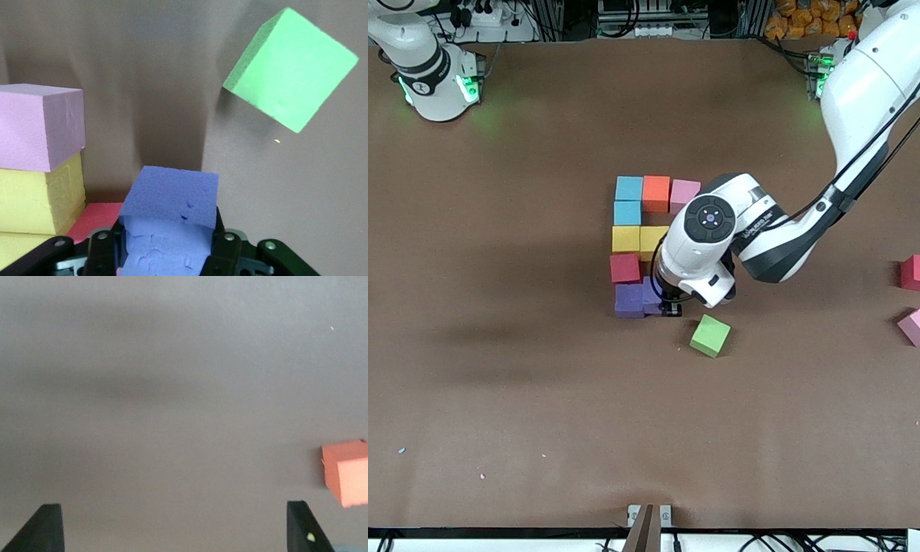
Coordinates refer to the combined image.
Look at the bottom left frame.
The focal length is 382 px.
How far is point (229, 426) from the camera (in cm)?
50.7
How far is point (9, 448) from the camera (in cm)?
50.9
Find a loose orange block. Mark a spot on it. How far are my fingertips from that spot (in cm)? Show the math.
Where the fingertips would meet: pixel (176, 507), depth ≈ 16.4 cm
Loose orange block: pixel (356, 473), depth ≈ 45.8 cm
Forward = object depth − fingertip depth = 45.8 − 16.4 = 29.4 cm
Right of the fingertips ≈ 19.9 cm
Down from the fingertips ≈ 6.7 cm
Total distance = √(forward² + right² + down²) = √(29.4² + 19.9² + 6.7²) = 36.1 cm
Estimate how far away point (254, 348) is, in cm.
48.8
